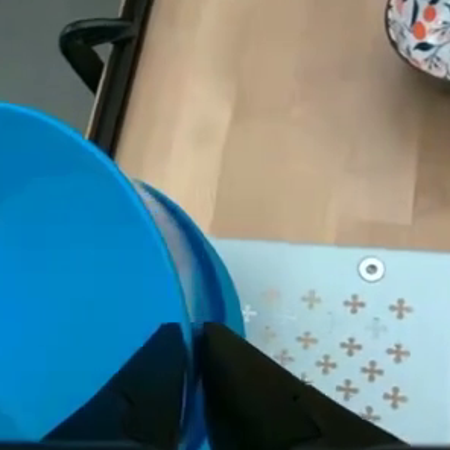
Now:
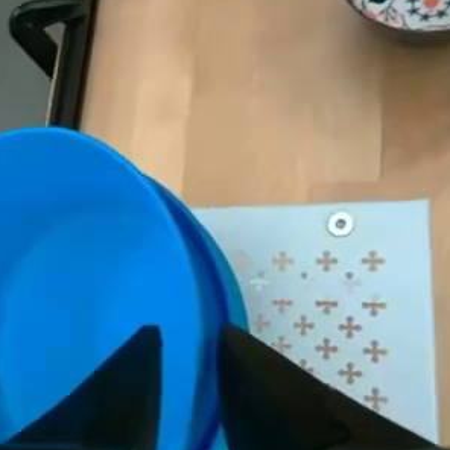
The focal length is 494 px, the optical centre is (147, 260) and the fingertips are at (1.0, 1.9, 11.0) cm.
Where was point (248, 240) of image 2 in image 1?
[279, 276]
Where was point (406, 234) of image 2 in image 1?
[436, 287]
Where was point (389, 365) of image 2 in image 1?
[408, 413]
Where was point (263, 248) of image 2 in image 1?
[294, 285]
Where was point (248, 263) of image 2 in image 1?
[277, 298]
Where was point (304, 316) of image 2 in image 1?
[328, 356]
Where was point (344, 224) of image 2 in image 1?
[375, 269]
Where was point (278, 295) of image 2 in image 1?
[304, 332]
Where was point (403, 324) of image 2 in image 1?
[426, 374]
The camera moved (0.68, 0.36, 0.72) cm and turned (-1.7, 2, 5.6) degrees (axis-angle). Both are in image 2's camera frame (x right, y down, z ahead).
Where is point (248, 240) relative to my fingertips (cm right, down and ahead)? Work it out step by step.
Same point in image 1: (279, 276)
Lens distortion: small
Corrected for the turn = (279, 276) rotated by (1.7, -2, -5.6) degrees = (261, 249)
Disparity in x = 261 - 248 = 13 px
Pixels from centre = 261 - 147 = 114 px
Depth = (focal length · move right - pixels from centre · move ahead) / disparity = (494 · 0.68 - 114 · 0.72) / 13 = (335.92 - 82.08) / 13 = 253.84 / 13 = 19.5 cm
Right of the camera = (x - centre x) · depth / focal length = (248 - 147) · 19.5 / 494 = 4.0 cm
Down from the camera = (y - centre y) · depth / focal length = (240 - 260) · 19.5 / 494 = -0.8 cm
Offset = (right, down, depth) - fingertips = (4.0, -0.8, 19.5) - (1.0, 1.9, 11.0) = (3.0, -2.7, 8.5) cm
Would closing now pinch that exact spot? no
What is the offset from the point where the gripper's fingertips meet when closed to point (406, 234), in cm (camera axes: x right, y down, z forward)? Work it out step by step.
Same point in image 1: (436, 287)
Lens distortion: small
Corrected for the turn = (436, 287) rotated by (1.7, -2, -5.6) degrees = (414, 245)
Disparity in y = 245 - 234 = 11 px
Pixels from centre = 245 - 260 = -15 px
Depth = (focal length · move down - pixels from centre · move ahead) / disparity = (494 · 0.36 - (-15) · 0.72) / 11 = (177.84 - (-10.8)) / 11 = 188.64 / 11 = 17.1 cm
Right of the camera = (x - centre x) · depth / focal length = (406 - 147) · 17.1 / 494 = 9.0 cm
Down from the camera = (y - centre y) · depth / focal length = (234 - 260) · 17.1 / 494 = -0.9 cm
Offset = (right, down, depth) - fingertips = (9.0, -0.9, 17.1) - (1.0, 1.9, 11.0) = (8.0, -2.8, 6.1) cm
Would closing now pinch that exact spot? no
